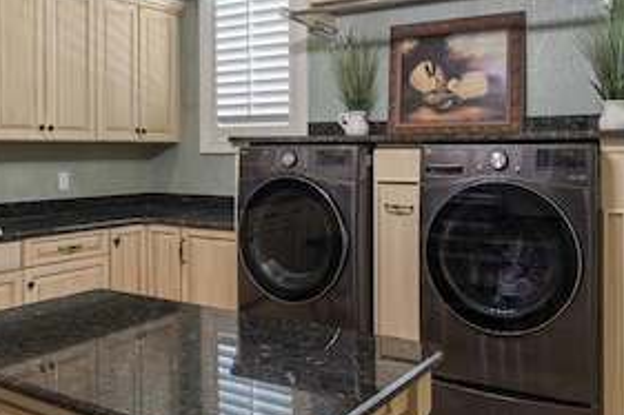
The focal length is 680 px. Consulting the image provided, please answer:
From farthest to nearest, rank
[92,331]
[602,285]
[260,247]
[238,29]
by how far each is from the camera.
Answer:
[238,29] → [260,247] → [602,285] → [92,331]

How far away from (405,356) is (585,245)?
1.16m

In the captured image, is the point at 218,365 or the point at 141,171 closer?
the point at 218,365

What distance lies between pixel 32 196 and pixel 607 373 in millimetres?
3148

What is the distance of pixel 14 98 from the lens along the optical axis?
3.55m

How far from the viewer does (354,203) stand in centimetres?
305

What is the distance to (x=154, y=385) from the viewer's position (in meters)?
1.50

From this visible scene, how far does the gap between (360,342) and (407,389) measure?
187 millimetres

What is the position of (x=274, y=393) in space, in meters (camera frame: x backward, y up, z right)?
(-1.45, -0.39, -0.08)

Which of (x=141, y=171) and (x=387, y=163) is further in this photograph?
(x=141, y=171)

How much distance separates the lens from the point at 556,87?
10.7ft

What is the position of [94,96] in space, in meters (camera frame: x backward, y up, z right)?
(-3.94, 0.65, -1.27)

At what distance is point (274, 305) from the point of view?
3.30m

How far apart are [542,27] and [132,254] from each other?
2482mm

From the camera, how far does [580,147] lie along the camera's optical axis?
8.25 ft

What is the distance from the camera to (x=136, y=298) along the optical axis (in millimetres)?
2216

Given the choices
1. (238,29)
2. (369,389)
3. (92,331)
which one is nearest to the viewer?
(369,389)

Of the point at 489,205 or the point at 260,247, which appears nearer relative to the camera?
the point at 489,205

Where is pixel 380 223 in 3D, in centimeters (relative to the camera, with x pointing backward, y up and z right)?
(-301, -6, 30)

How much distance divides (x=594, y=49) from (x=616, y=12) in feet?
0.65

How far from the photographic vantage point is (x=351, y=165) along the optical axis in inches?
120

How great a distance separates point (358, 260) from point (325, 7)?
135 cm

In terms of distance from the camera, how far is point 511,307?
8.90 ft
